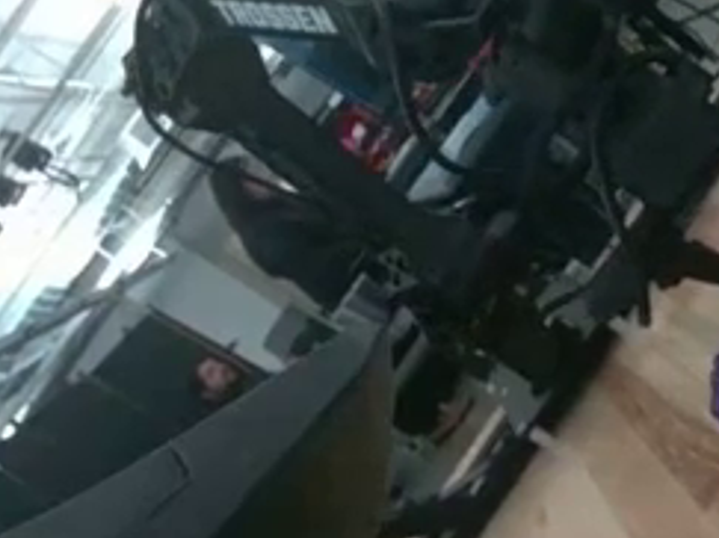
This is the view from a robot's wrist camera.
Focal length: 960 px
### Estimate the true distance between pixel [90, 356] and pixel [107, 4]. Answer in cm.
162 cm

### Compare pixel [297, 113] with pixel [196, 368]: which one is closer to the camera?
Pixel [297, 113]

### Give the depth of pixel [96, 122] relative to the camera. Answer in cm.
466 cm

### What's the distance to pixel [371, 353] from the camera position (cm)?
10 cm

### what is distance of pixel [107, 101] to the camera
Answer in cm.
465 cm

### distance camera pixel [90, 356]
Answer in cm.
469 cm

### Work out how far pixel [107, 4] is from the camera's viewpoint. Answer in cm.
464 cm

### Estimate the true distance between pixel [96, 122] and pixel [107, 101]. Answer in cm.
11 cm

